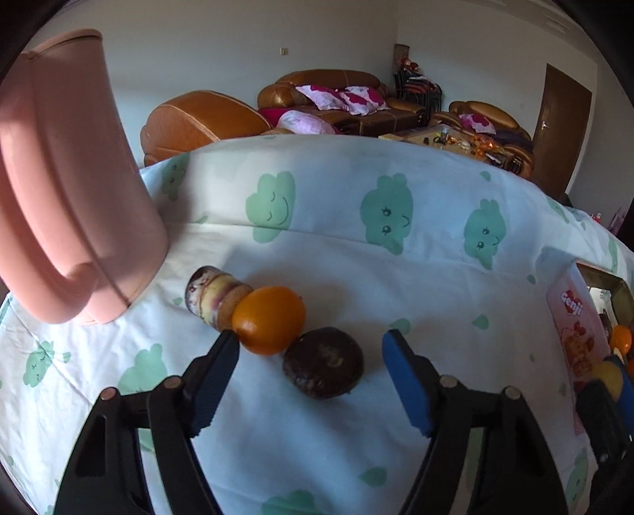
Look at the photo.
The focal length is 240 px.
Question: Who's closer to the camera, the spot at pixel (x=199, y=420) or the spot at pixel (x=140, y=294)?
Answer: The spot at pixel (x=199, y=420).

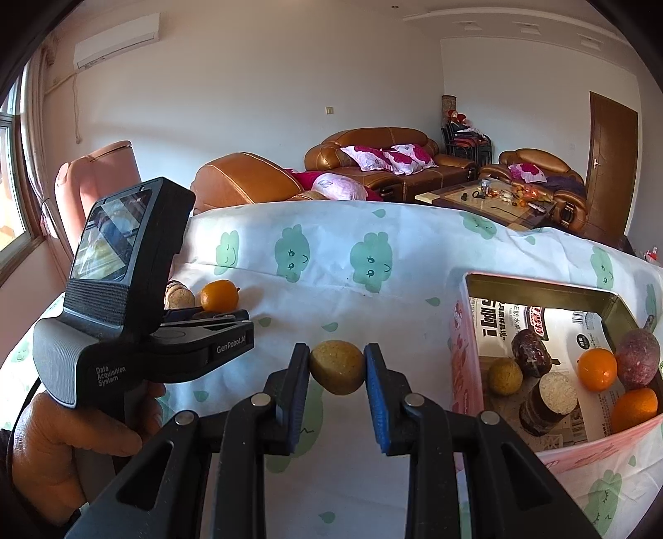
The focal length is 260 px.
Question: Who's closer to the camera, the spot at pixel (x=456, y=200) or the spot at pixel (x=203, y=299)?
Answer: The spot at pixel (x=203, y=299).

